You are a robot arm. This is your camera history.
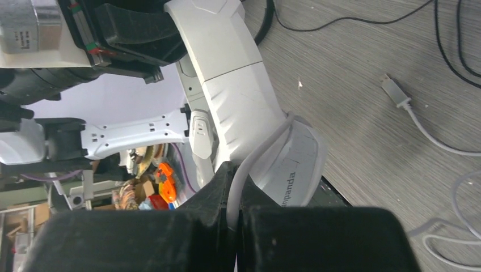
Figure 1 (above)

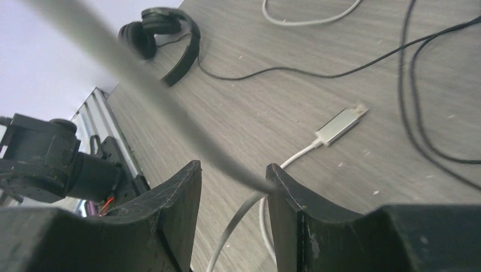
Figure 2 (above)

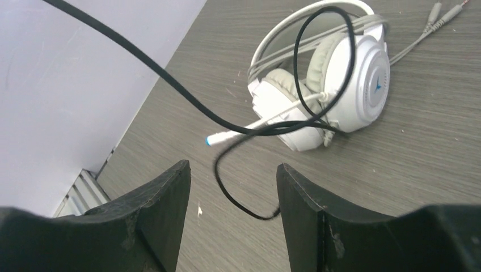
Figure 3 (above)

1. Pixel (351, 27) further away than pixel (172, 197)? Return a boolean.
true
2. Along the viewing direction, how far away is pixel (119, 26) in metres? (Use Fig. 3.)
0.578
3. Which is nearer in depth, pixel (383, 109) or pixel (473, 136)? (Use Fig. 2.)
pixel (473, 136)
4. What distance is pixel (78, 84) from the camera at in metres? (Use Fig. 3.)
0.556
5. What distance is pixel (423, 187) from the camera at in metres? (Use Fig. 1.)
0.299
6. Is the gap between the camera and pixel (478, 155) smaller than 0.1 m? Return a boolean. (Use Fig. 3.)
false
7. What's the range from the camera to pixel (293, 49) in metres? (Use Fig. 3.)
0.314
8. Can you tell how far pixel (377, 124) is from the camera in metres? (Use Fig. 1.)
0.338
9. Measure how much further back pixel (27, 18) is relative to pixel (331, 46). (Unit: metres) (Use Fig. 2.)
0.193
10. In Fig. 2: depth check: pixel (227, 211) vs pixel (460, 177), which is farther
pixel (227, 211)
